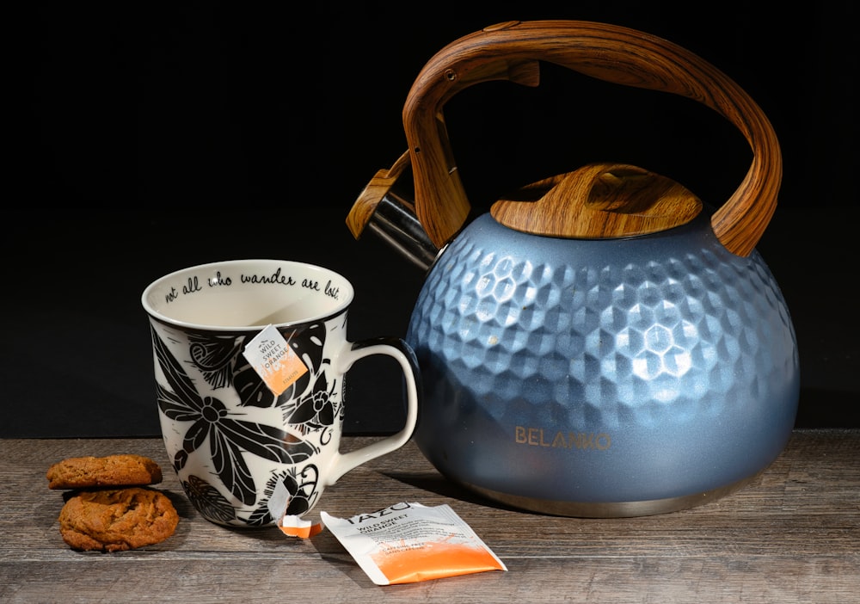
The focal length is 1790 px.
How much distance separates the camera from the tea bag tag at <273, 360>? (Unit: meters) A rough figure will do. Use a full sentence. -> The tea bag tag at <273, 360> has a depth from the camera of 0.79 meters.
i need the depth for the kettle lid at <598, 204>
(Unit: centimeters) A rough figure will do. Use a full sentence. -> The estimated depth of the kettle lid at <598, 204> from the camera is 82 centimeters.
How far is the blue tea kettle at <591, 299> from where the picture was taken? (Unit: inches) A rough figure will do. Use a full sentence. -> The blue tea kettle at <591, 299> has a depth from the camera of 31 inches.
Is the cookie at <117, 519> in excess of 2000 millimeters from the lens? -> No
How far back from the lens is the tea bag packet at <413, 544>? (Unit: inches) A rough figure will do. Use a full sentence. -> The camera sees the tea bag packet at <413, 544> at a depth of 31 inches.
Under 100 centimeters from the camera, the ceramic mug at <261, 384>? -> Yes
